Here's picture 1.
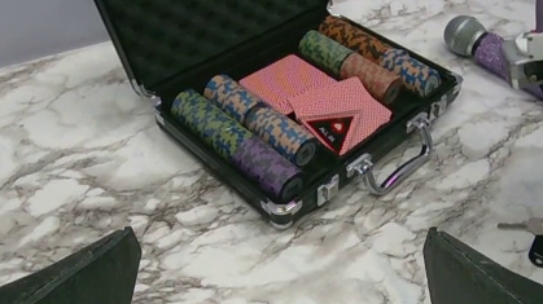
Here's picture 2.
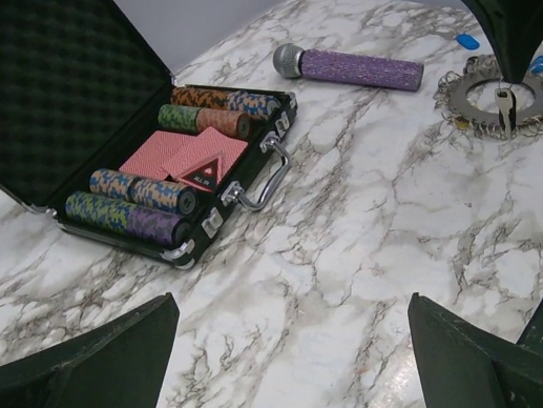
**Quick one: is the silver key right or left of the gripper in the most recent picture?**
Right

